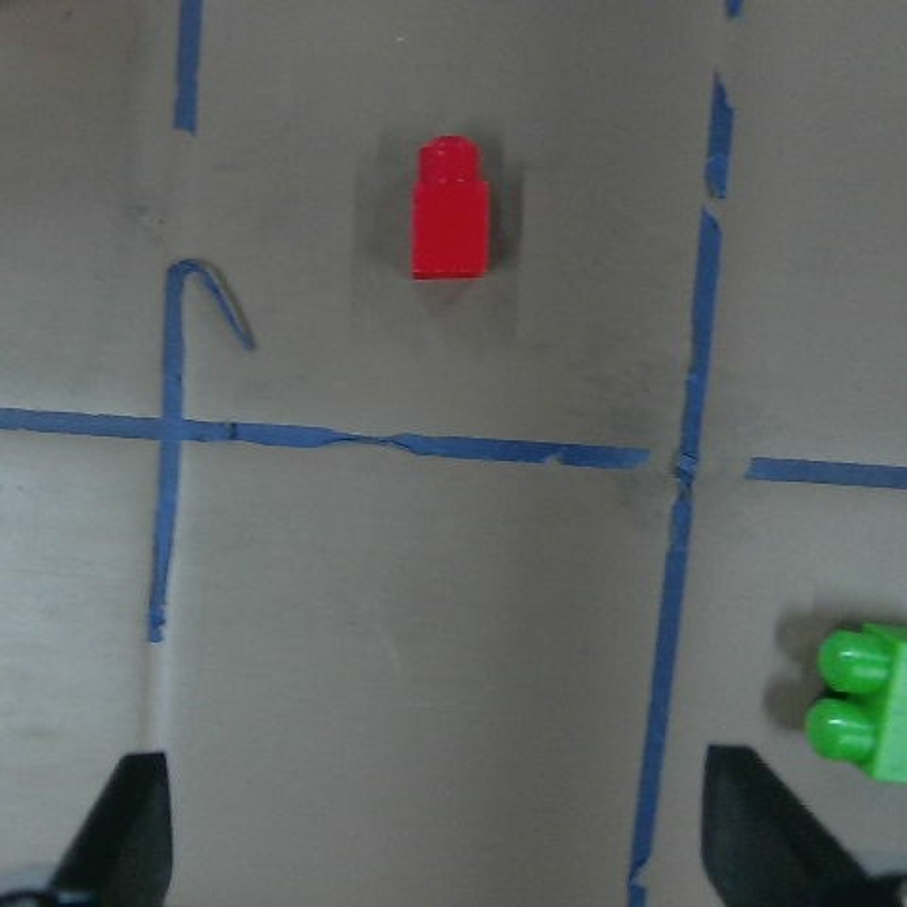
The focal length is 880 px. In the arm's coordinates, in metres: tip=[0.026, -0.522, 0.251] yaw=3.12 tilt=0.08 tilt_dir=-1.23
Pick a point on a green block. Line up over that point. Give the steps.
Green block: pixel (898, 726)
Where the gripper would land: (410, 557)
Gap right in the image ~ 0.209 m
Gap up in the image ~ -0.074 m
Image right, in the arm's axes = (cos(yaw), sin(yaw)) = (cos(3.12), sin(3.12)) = (-1.000, 0.022)
Image up, in the arm's axes = (-sin(yaw), cos(yaw)) = (-0.022, -1.000)
Move = gap right * image right + gap up * image up = 0.209 * (-1.000, 0.022) + (-0.074) * (-0.022, -1.000) = (-0.207, 0.079) m
Goal = tip + move = (0.026, -0.522) + (-0.207, 0.079) = (-0.181, -0.443) m
Distance to move = sqrt((-0.207)**2 + 0.079**2) = 0.222 m
Lined up before moving (within 0.02 m)? 0.222 >= 0.02, so no
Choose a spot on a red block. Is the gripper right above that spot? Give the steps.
Red block: pixel (448, 193)
Where the gripper would land: (410, 557)
Gap right in the image ~ 0.020 m
Gap up in the image ~ 0.157 m
Image right, in the arm's axes = (cos(yaw), sin(yaw)) = (cos(3.12), sin(3.12)) = (-1.000, 0.022)
Image up, in the arm's axes = (-sin(yaw), cos(yaw)) = (-0.022, -1.000)
Move = gap right * image right + gap up * image up = 0.020 * (-1.000, 0.022) + 0.157 * (-0.022, -1.000) = (-0.023, -0.157) m
Goal = tip + move = (0.026, -0.522) + (-0.023, -0.157) = (0.003, -0.679) m
Distance to move = sqrt((-0.023)**2 + (-0.157)**2) = 0.159 m
Lined up (within 0.02 m)? 0.159 >= 0.02, so no
